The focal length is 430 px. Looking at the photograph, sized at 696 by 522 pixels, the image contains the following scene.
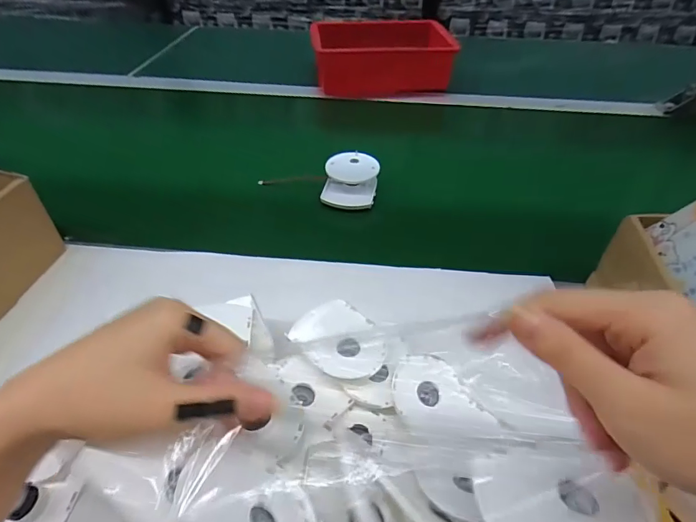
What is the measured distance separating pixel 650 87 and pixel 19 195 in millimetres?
1152

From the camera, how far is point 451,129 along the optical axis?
2.488 feet

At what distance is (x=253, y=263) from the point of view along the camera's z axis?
412 millimetres

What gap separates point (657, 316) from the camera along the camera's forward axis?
14.5 centimetres

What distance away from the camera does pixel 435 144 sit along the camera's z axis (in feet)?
2.52

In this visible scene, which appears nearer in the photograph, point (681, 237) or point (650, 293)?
point (650, 293)

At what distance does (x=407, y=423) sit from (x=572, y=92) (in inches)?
39.63

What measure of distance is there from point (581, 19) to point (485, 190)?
1.75 meters

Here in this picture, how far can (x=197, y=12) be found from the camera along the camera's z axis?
2109 millimetres

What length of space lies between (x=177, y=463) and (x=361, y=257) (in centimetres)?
63.4

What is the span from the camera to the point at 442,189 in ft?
2.55

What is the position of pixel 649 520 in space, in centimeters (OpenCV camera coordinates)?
(13.3, 11.4, 18.9)

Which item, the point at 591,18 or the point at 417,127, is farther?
the point at 591,18

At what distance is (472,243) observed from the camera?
760 mm

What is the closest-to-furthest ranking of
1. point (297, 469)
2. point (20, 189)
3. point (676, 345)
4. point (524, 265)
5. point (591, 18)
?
point (676, 345), point (297, 469), point (20, 189), point (524, 265), point (591, 18)

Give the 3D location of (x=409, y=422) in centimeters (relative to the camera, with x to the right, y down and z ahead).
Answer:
(4.3, 11.3, 30.0)

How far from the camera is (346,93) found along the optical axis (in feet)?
2.55

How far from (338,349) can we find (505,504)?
6.23 inches

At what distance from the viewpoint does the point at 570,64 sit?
3.242 feet

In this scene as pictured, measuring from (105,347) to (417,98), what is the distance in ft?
2.32

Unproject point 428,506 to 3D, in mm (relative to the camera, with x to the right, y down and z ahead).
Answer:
(44, 134, 233)

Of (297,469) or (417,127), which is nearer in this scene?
(297,469)

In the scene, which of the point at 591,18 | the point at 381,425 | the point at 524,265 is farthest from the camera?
the point at 591,18
